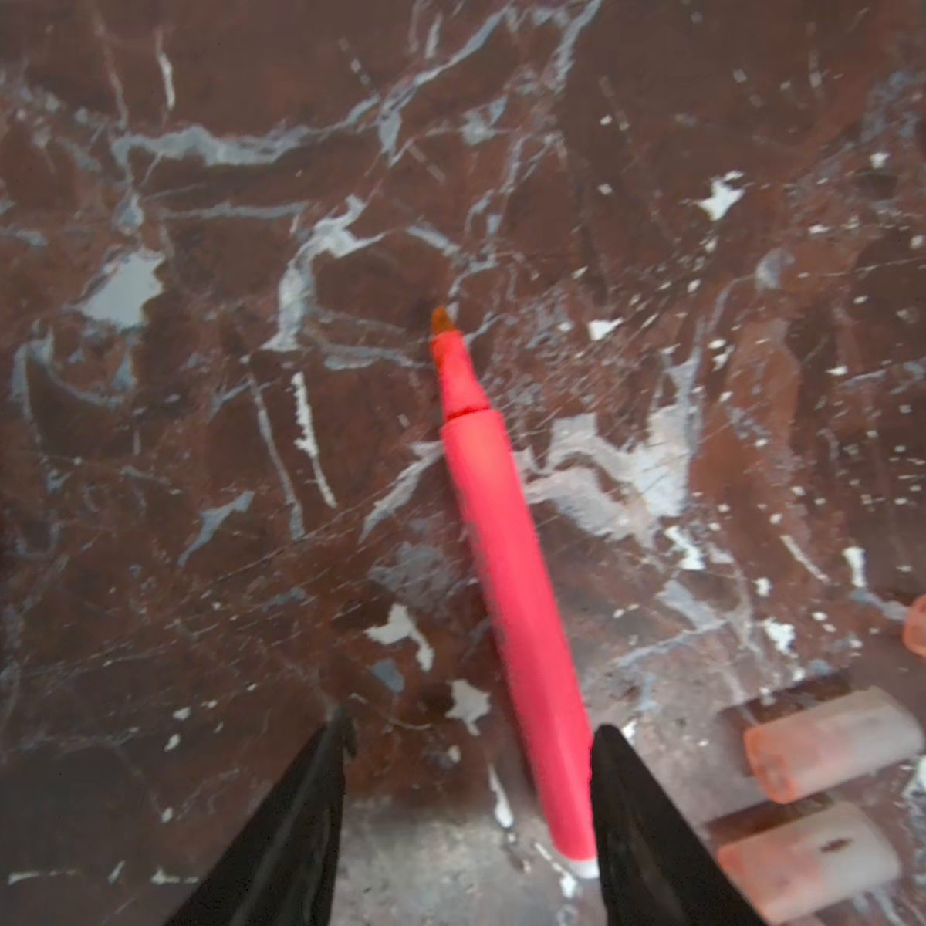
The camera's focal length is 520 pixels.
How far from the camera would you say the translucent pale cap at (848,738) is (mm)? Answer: about 122 mm
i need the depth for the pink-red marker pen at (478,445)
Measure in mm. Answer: about 119 mm
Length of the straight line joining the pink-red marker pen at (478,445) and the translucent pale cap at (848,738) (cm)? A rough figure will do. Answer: about 11 cm
